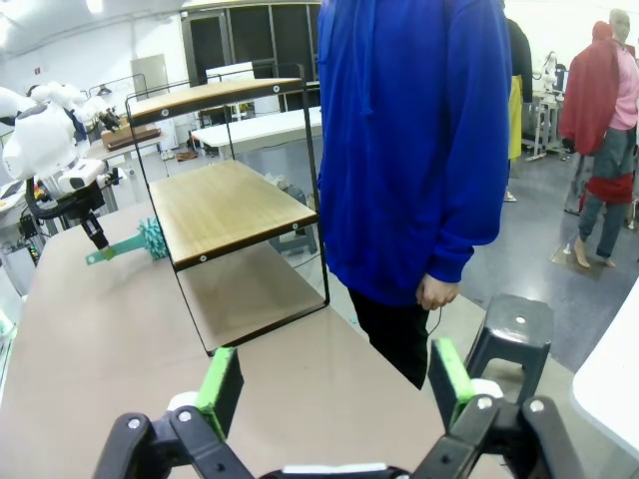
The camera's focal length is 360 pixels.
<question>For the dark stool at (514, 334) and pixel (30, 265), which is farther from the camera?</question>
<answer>That would be pixel (30, 265).</answer>
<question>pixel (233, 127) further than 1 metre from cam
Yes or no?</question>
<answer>yes</answer>
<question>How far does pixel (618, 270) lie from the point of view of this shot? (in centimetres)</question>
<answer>It's 170.7 centimetres away.</answer>
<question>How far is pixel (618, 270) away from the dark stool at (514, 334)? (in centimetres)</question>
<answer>Roughly 144.1 centimetres in a straight line.</answer>
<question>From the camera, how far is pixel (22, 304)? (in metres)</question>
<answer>I'd estimate 0.803 metres.</answer>
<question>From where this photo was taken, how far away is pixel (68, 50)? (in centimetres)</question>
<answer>The camera is 404.1 centimetres from pixel (68, 50).</answer>
